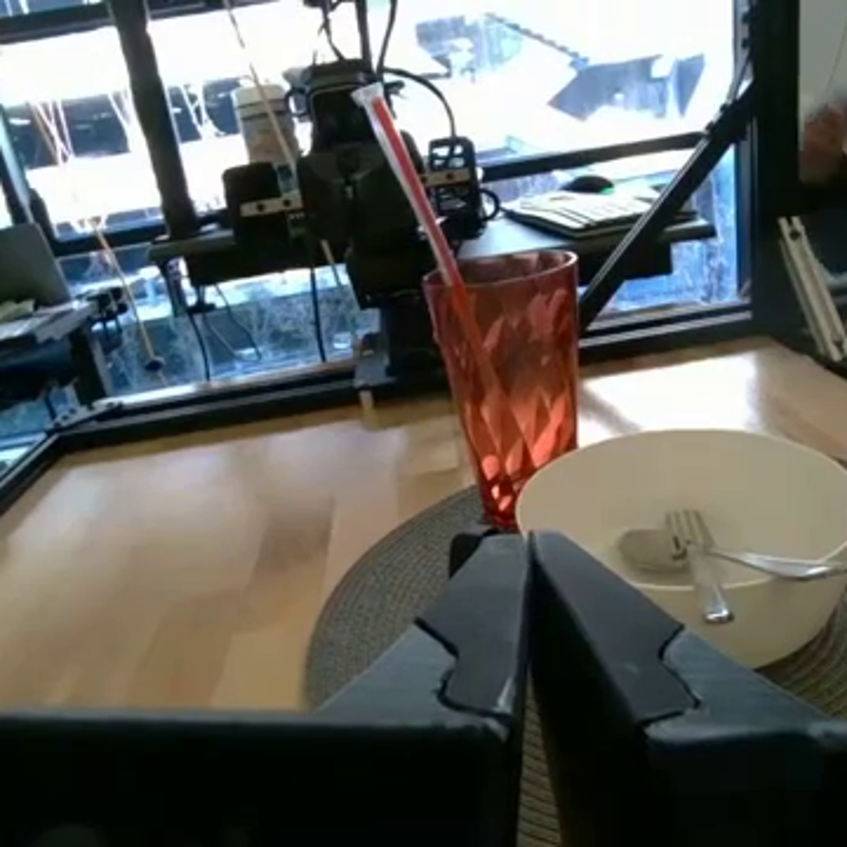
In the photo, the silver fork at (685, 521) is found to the right of the gripper.
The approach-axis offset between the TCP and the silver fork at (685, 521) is 276 mm.
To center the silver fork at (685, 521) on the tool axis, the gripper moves 114 mm to the right and 132 mm down.
